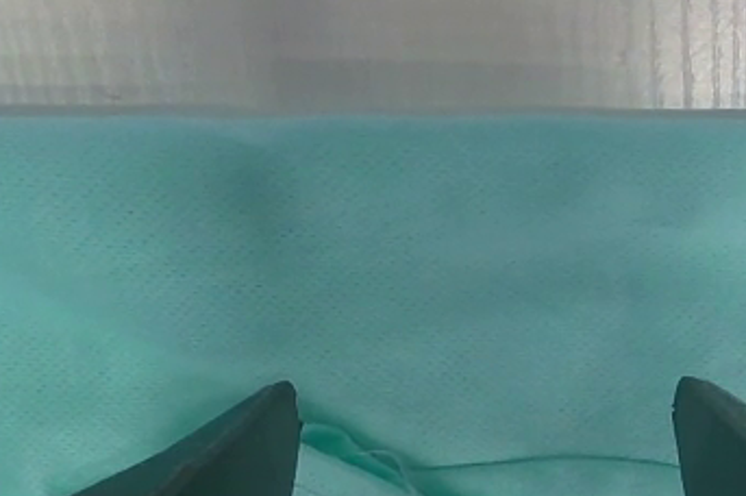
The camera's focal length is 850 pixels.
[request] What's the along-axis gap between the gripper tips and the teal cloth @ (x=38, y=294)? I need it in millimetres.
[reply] 27
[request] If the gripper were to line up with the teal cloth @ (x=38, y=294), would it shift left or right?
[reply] left
